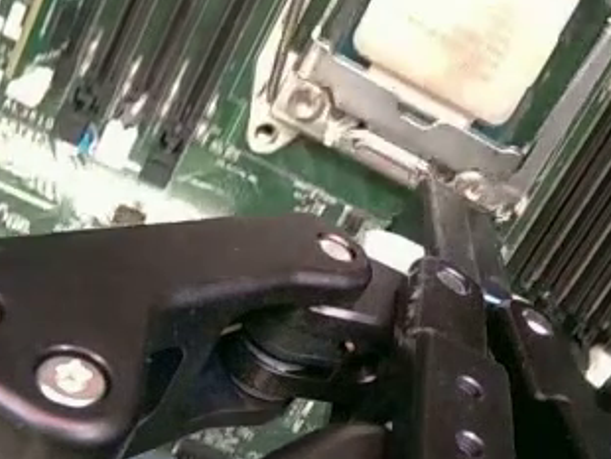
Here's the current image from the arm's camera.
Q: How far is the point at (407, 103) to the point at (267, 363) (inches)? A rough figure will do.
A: Close to 4 inches.
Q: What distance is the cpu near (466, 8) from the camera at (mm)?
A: Around 182 millimetres.
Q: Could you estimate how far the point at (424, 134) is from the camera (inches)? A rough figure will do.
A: 8 inches or so.
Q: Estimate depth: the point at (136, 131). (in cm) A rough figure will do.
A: About 18 centimetres.
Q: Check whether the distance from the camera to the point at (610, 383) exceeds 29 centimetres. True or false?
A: False
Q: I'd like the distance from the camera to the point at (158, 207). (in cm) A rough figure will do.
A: Estimated at 20 centimetres.
